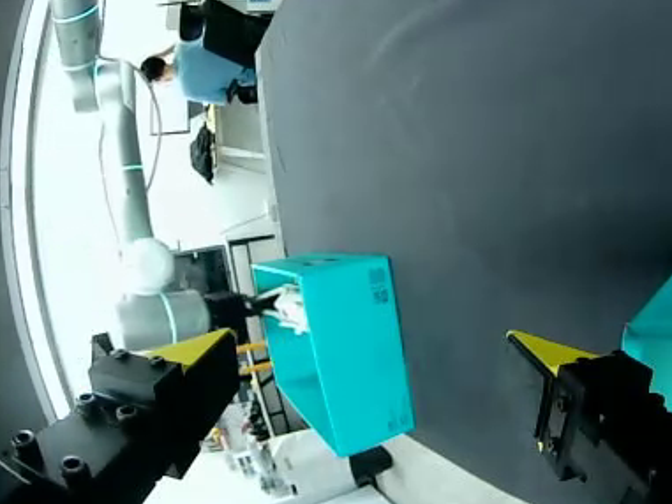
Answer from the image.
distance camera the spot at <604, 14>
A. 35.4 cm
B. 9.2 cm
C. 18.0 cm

C. 18.0 cm

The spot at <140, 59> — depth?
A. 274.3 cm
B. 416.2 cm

A. 274.3 cm

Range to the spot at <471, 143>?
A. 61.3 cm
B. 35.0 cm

B. 35.0 cm

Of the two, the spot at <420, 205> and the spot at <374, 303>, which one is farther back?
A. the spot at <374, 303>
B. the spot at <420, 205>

A. the spot at <374, 303>

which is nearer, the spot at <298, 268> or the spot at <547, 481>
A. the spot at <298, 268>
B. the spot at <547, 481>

B. the spot at <547, 481>

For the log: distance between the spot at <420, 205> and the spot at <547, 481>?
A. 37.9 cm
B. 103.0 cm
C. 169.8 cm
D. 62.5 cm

A. 37.9 cm

